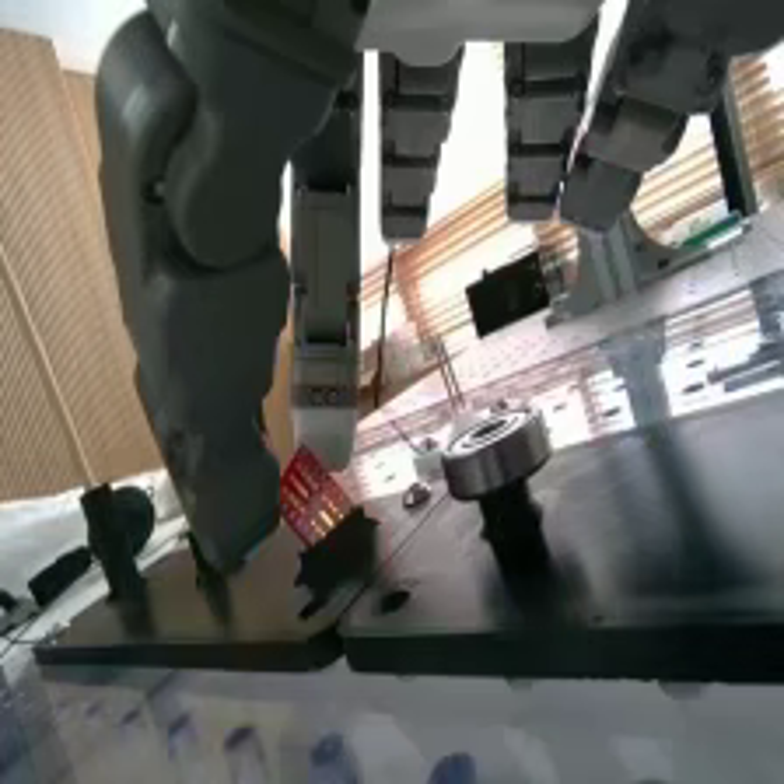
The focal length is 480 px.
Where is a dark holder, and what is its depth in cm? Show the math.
Position in the image: (348, 551)
Endpoints: (307, 586), (376, 527)
Size in the image = sqrt((376 - 307)^2 + (586 - 527)^2) = 91 px
Real size ≈ 2.6 cm
Distance from the camera = focal length * real size / size in the image = 480 * 2.6 / 91 = 13.7 cm
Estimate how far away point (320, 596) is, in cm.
12.0
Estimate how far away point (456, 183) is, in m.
2.91
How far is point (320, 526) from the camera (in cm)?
14.4
